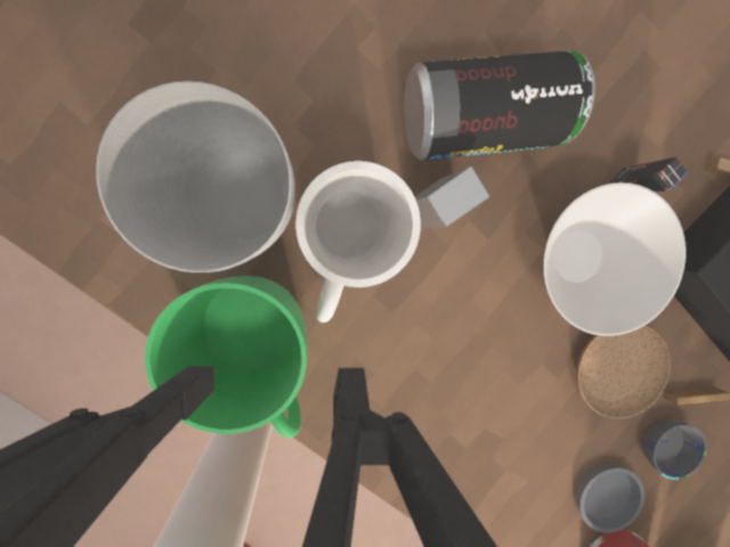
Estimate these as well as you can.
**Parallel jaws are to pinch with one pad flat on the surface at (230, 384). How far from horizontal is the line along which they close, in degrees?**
around 7 degrees

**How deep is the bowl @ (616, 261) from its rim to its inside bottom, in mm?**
around 44 mm

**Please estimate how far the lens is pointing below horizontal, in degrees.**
around 81 degrees

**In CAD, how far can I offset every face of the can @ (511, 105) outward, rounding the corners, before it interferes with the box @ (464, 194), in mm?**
around 13 mm

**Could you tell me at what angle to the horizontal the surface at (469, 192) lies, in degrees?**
around 0 degrees

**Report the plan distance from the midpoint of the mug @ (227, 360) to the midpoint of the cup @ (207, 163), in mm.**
around 105 mm

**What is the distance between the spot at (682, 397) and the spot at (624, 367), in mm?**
around 58 mm

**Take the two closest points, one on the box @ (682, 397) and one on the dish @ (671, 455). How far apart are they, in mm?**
around 17 mm

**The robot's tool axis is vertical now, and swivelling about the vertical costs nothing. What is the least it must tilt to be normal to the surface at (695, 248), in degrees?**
around 90 degrees

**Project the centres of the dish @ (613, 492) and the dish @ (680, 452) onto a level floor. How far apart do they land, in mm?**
around 77 mm

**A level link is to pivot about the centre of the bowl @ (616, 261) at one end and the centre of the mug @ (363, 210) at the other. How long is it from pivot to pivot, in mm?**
around 207 mm

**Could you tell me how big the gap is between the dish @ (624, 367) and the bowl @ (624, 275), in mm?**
around 27 mm

